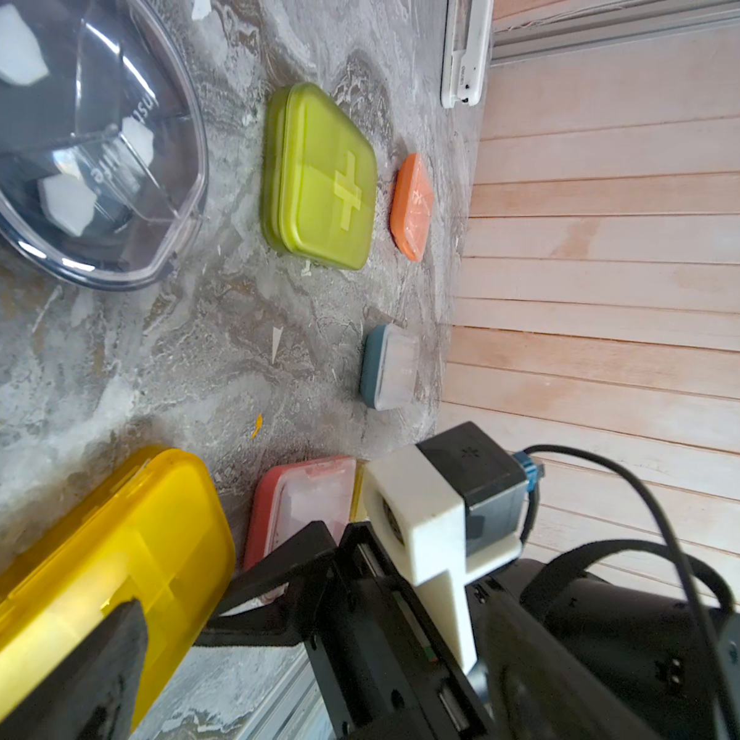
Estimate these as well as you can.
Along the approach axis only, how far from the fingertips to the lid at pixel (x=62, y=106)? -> 0.061 metres forward.
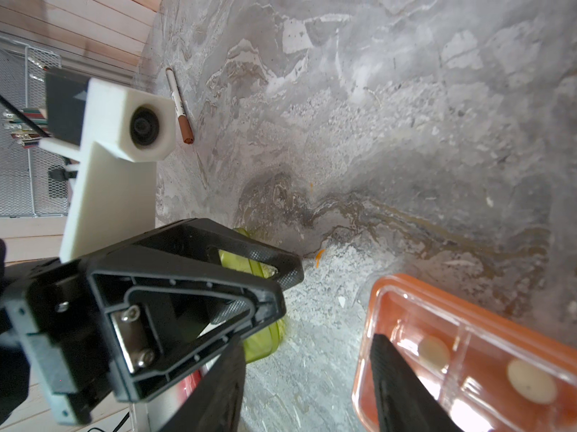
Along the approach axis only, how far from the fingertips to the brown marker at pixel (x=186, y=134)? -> 0.249 metres forward.
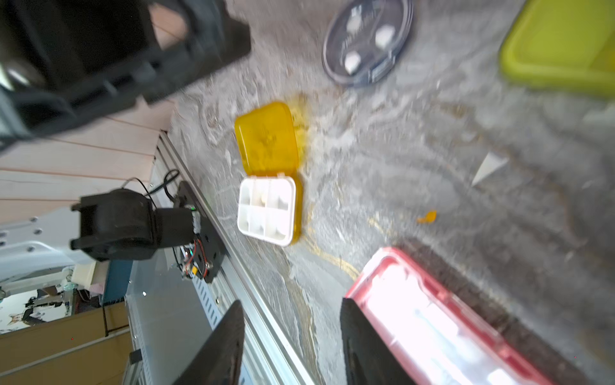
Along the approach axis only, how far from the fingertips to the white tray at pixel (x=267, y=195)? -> 0.149 metres forward.
